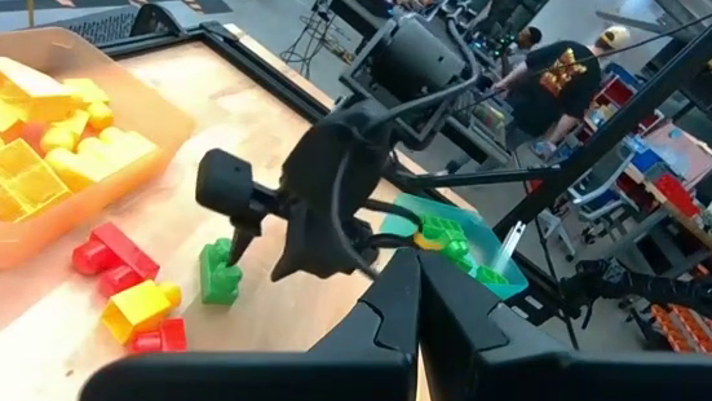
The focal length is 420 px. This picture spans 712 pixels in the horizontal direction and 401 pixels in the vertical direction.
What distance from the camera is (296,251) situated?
334 mm

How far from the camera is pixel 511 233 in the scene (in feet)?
2.728

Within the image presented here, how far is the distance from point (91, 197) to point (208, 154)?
0.390 ft

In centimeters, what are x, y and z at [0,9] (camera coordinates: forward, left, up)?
(175.9, 143.9, 77.4)

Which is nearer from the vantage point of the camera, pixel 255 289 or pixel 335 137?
pixel 335 137

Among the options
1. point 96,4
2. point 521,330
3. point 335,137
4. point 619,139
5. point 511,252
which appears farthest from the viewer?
point 96,4

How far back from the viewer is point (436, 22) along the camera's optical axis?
12.09 inches

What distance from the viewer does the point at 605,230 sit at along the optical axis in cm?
353.6

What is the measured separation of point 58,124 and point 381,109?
0.340 metres

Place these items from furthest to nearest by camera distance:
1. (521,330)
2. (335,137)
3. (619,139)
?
(619,139) > (335,137) > (521,330)

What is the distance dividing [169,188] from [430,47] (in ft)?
1.119

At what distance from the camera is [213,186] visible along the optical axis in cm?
32.4

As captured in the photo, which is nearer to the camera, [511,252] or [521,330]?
[521,330]

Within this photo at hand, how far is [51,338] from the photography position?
0.318 metres

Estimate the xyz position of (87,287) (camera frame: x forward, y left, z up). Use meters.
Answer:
(0.359, 0.225, -0.073)

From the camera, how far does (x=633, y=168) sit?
3.336m

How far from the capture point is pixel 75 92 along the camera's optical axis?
1.481 ft

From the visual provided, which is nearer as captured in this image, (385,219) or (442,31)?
(442,31)

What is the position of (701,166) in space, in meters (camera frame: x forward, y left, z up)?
(3.431, -2.972, 0.296)

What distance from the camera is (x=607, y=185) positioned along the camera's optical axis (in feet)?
11.117

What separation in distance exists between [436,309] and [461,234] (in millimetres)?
728

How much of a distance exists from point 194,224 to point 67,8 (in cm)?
207.1

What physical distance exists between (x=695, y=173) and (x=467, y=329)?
4412mm
